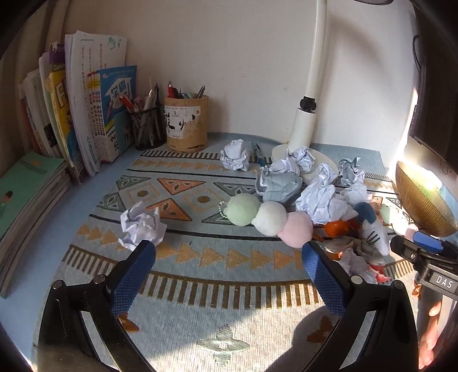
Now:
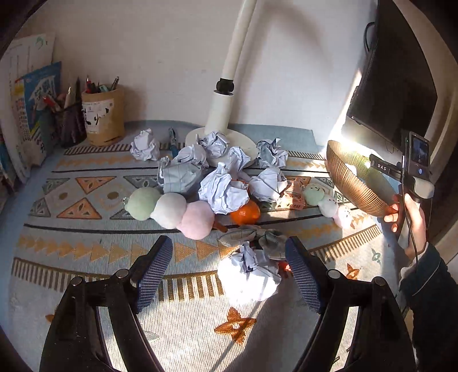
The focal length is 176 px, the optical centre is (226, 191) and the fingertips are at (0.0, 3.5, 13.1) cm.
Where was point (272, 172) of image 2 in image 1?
[354, 190]
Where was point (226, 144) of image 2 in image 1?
[313, 160]
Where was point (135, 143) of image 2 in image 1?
[225, 151]
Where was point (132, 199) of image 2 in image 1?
[232, 203]
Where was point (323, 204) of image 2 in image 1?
[395, 223]
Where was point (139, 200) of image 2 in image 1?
[241, 205]
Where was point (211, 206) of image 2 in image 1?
[311, 216]
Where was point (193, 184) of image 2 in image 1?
[293, 194]
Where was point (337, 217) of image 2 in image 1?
[407, 235]
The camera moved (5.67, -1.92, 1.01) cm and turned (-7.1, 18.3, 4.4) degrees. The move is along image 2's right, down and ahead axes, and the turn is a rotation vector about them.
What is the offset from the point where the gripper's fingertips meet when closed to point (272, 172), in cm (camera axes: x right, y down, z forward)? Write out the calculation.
Same point in image 1: (354, 190)
Lens distortion: too large to triangulate
Estimated depth ≈ 24.7 cm
Right of the camera = (x - centre x) · depth / focal length = (272 - 226) · 24.7 / 176 = 6.5 cm
Down from the camera = (y - centre y) · depth / focal length = (172 - 191) · 24.7 / 176 = -2.7 cm
From the fingertips = (right, down, depth) - fingertips = (6.5, -2.7, 24.7) - (0.0, 3.5, 13.1) = (6.5, -6.2, 11.6) cm
Would the fingertips close on that exact spot? no
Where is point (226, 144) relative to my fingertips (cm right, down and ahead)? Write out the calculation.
Same point in image 1: (313, 160)
Lens distortion: too large to triangulate
Estimated depth ≈ 31.9 cm
Right of the camera ≈ -0.1 cm
Down from the camera ≈ -8.7 cm
From the fingertips = (right, down, depth) - fingertips = (-0.1, -8.7, 31.9) - (0.0, 3.5, 13.1) = (-0.1, -12.2, 18.8) cm
Would the fingertips close on that exact spot? no
